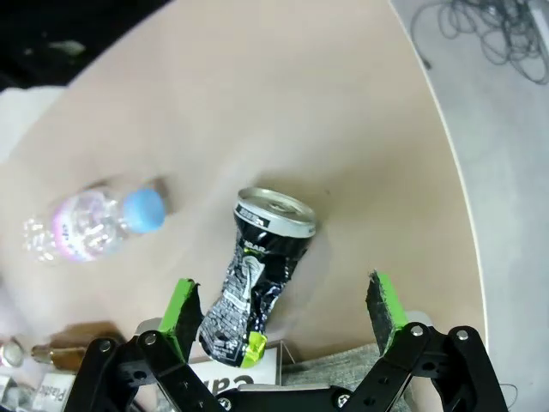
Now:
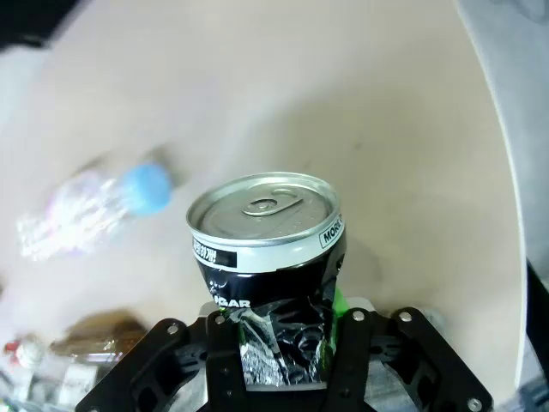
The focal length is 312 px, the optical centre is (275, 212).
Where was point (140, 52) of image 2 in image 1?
[153, 94]
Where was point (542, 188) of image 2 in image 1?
[530, 248]
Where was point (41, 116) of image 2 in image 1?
[59, 134]
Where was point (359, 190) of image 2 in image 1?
[327, 232]
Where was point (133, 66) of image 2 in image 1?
[146, 105]
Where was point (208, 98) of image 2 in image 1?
[205, 140]
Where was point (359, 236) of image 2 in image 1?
[326, 273]
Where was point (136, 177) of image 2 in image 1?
[138, 199]
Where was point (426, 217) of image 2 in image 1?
[388, 260]
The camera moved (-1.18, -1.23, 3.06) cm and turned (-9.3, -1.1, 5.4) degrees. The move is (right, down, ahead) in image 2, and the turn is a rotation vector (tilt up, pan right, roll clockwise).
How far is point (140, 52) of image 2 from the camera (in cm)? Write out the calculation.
Same point in image 1: (153, 94)
Lens distortion: too large to triangulate
Depth ~ 17.4 cm
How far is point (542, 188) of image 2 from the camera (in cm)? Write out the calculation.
Same point in image 1: (530, 248)
Lens distortion: too large to triangulate
Depth ~ 97.7 cm
